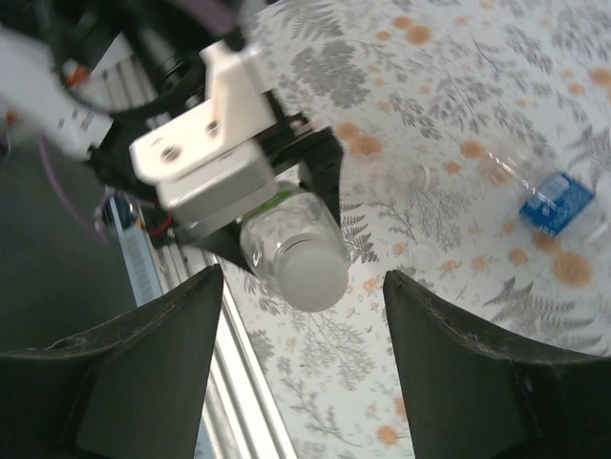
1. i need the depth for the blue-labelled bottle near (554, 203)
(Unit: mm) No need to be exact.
I'd say 396 mm.
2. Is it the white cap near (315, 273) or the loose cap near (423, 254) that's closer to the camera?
the white cap
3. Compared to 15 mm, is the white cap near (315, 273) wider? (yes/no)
yes
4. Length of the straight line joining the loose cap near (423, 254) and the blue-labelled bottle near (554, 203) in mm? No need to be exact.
It comes to 147 mm.
